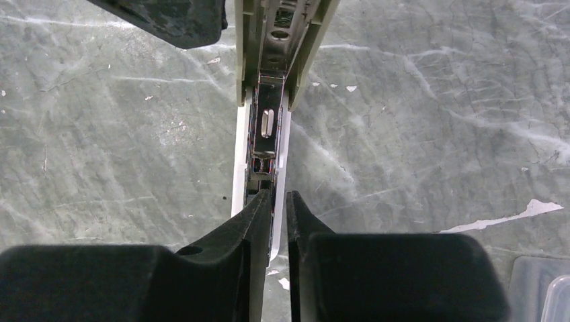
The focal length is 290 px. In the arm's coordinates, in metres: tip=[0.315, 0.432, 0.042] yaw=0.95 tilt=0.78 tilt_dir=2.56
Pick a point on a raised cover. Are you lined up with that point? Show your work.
Raised cover: pixel (310, 40)
Where the gripper would land if lowered straight down: (282, 185)
Gap right in the picture ≈ 0.015 m
Gap up in the picture ≈ 0.063 m
Picture right, in the arm's axes = (cos(yaw), sin(yaw)) = (cos(0.95), sin(0.95)) = (0.582, 0.813)
Picture up, in the arm's axes = (-sin(yaw), cos(yaw)) = (-0.813, 0.582)
Move = gap right × picture right + gap up × picture up = 0.015 × (0.582, 0.813) + 0.063 × (-0.813, 0.582) = (-0.042, 0.049) m
Target = tip + move = (0.315, 0.432) + (-0.042, 0.049) = (0.273, 0.481) m
Length of the move = √((-0.042)² + 0.049²) = 0.065 m
Lined up (within 0.02 m)? 0.065 ≥ 0.02, so no
